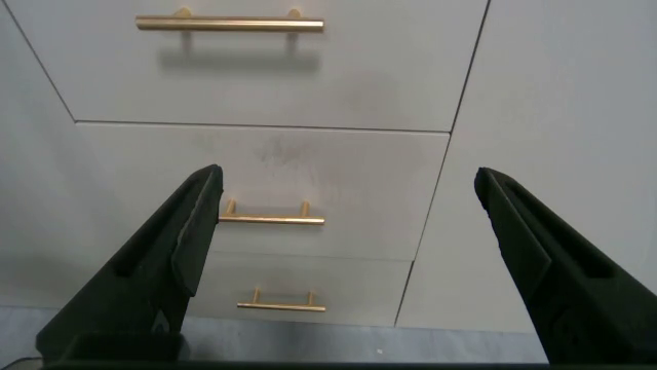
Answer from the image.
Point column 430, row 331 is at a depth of 74.9 cm.
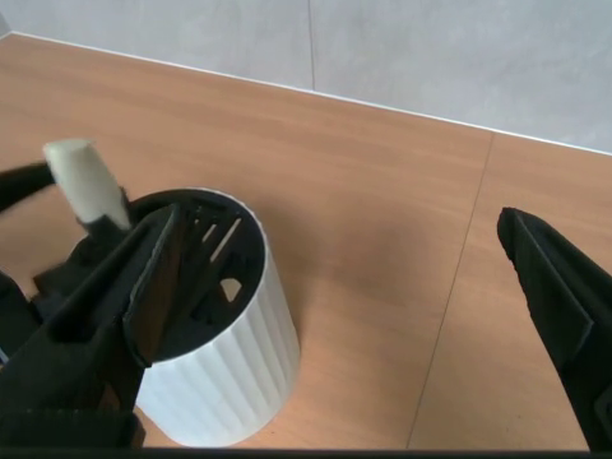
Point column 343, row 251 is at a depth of 56.7 cm.
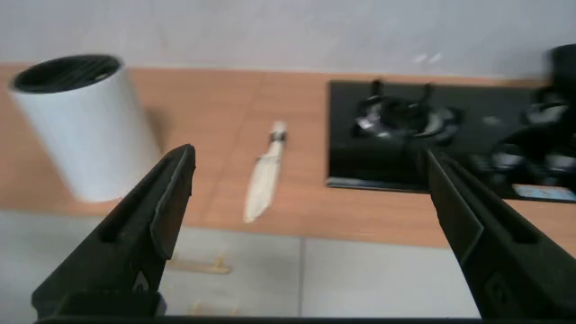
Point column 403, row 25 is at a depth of 84.6 cm.
